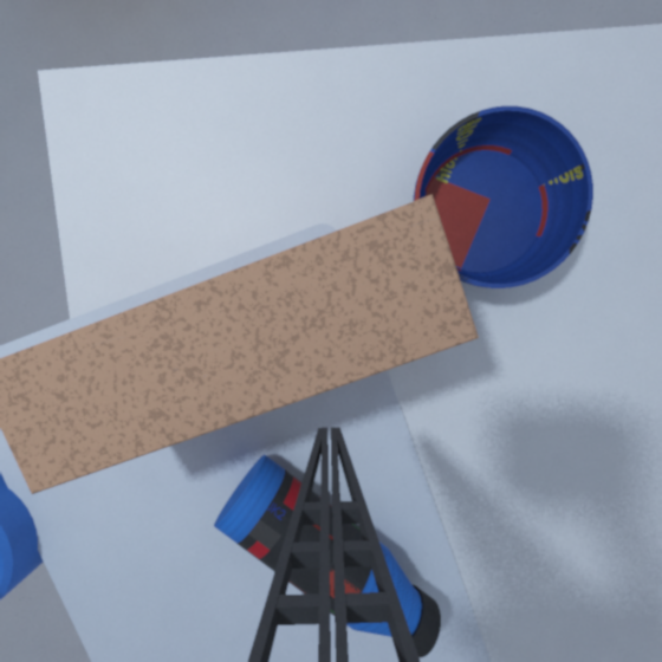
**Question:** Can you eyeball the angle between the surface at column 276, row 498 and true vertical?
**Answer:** 39 deg

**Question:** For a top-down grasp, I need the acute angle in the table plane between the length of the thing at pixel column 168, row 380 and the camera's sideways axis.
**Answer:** 20 deg

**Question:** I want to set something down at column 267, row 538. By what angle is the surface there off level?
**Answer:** 5 deg

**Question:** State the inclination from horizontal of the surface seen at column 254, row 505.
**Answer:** 28 deg

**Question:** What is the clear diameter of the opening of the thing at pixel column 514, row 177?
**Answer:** 8 centimetres

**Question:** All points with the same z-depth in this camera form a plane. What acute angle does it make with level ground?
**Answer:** 6 deg

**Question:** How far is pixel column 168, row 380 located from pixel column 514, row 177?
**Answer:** 21 centimetres

